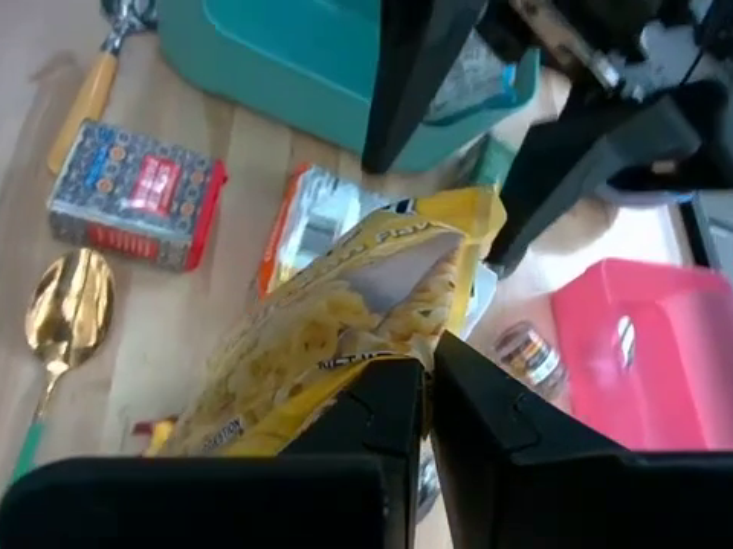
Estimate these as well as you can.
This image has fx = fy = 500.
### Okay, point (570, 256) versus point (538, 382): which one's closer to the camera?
point (538, 382)

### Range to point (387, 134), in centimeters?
14.1

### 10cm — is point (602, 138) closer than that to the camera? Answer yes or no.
No

